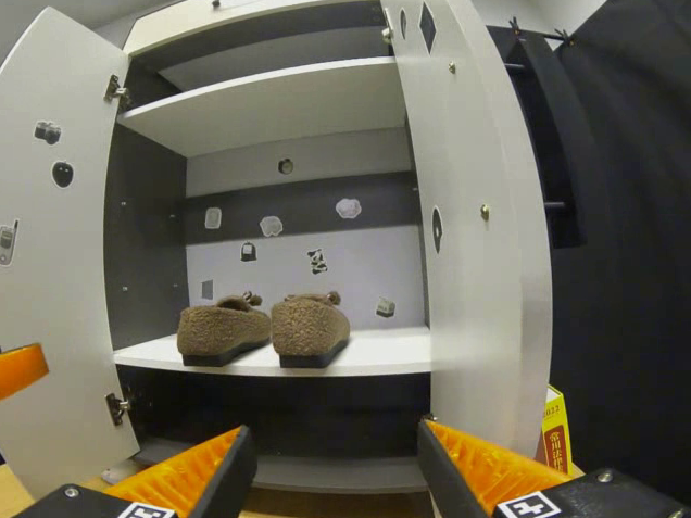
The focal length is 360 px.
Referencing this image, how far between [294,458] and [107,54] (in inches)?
30.52

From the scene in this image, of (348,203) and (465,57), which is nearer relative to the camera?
(465,57)

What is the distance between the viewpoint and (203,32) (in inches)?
16.01

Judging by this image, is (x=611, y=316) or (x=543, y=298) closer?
(x=543, y=298)

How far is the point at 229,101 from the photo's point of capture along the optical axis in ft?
1.50

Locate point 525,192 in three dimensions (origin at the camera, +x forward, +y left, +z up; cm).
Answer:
(11.6, -6.8, 2.9)

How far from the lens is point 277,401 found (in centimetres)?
63.6

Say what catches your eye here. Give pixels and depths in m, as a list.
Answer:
- yellow box (554,431): 0.324 m

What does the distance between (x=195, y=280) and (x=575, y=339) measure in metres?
0.87

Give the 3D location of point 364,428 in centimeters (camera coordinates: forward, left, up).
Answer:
(52.4, -3.6, -32.8)

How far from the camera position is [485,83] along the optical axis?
0.12 m

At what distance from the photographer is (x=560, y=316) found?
2.163 ft

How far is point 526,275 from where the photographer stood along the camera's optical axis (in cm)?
11.5

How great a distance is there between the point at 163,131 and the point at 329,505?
2.521 ft

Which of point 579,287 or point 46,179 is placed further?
point 579,287

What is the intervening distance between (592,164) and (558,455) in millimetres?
734

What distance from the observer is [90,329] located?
1.194ft

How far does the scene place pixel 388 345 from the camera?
0.47 metres
